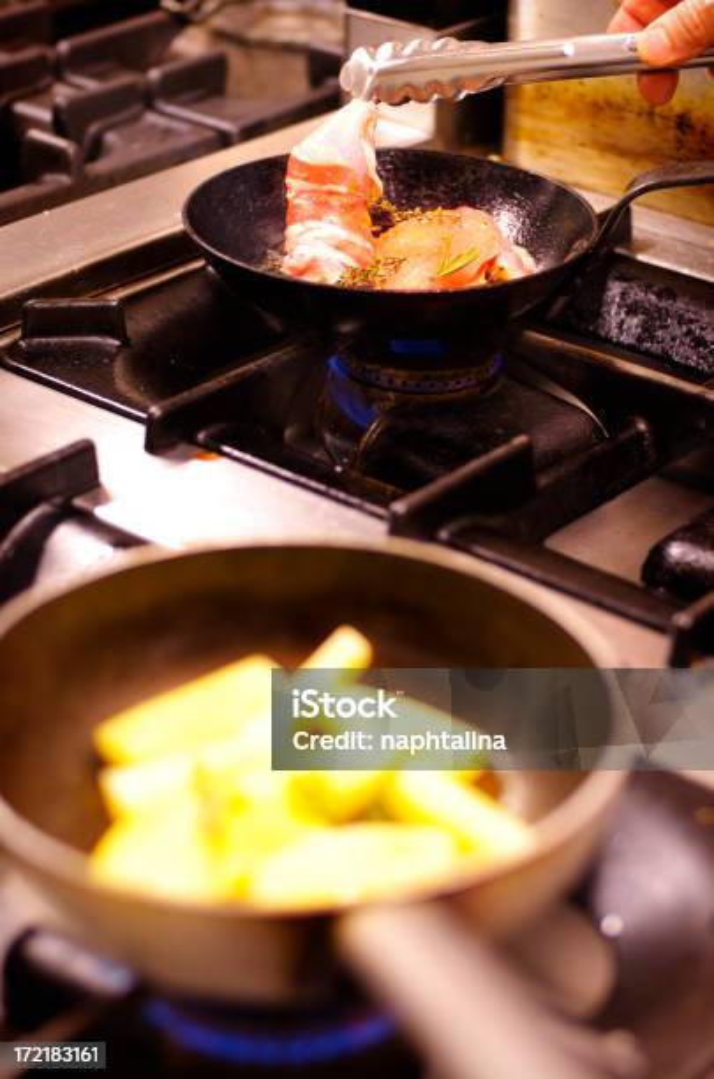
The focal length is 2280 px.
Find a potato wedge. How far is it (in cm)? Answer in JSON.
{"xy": [353, 864], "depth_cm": 81.7}
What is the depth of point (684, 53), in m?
1.389
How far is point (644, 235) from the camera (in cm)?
160.4
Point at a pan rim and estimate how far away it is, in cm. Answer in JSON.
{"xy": [394, 293], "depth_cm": 124.4}
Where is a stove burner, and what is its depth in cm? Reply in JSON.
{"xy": [272, 1035], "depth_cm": 84.4}
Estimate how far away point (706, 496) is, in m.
1.390
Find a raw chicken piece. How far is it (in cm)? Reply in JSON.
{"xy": [332, 196], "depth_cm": 141.3}
